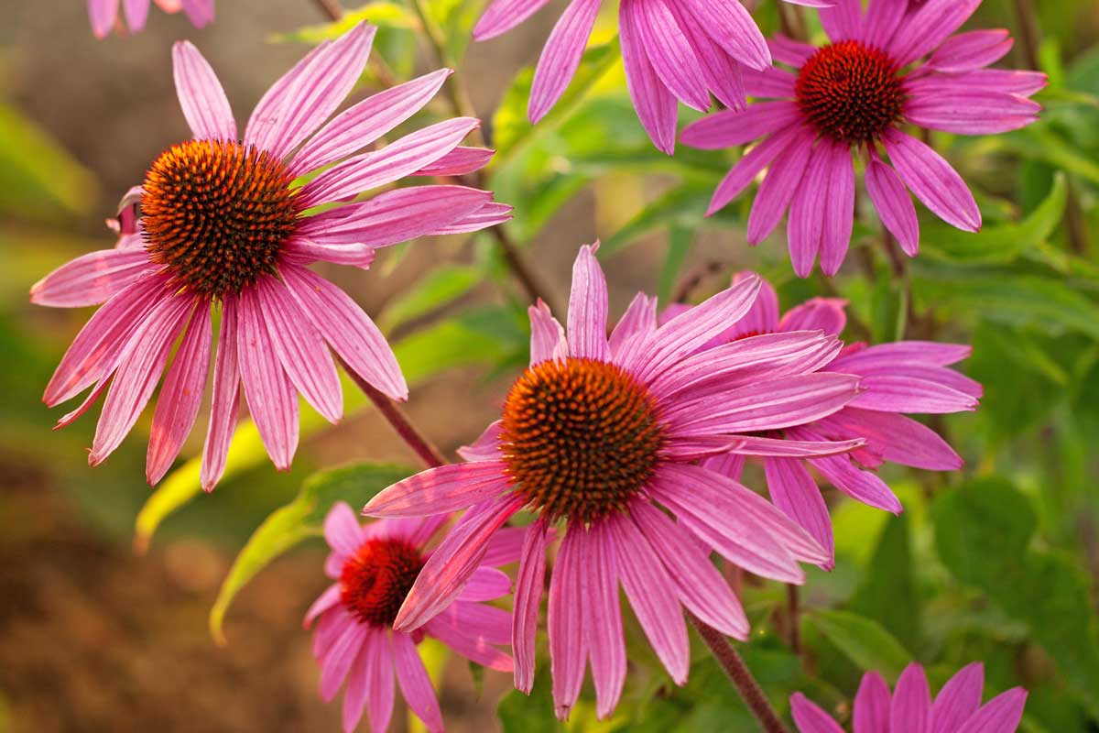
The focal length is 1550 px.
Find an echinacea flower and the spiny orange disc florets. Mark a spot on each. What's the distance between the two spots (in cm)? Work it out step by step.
Echinacea flower: pixel (623, 479), depth: about 31.0 cm
Spiny orange disc florets: pixel (579, 437), depth: about 31.1 cm
Gap in the image plane: about 1.2 cm
Depth gap = 31.1 - 31.0 = 0.1 cm
Straight-line distance = sqrt(gap in the image plane^2 + depth gap^2) = sqrt(1.2^2 + 0.1^2) = 1.2 cm
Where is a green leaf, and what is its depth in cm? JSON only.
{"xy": [300, 523], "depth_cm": 39.8}
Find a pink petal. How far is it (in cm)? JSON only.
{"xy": [222, 397], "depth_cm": 32.5}
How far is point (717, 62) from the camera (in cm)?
33.4
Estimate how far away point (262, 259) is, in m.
0.336
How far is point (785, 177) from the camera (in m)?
0.359
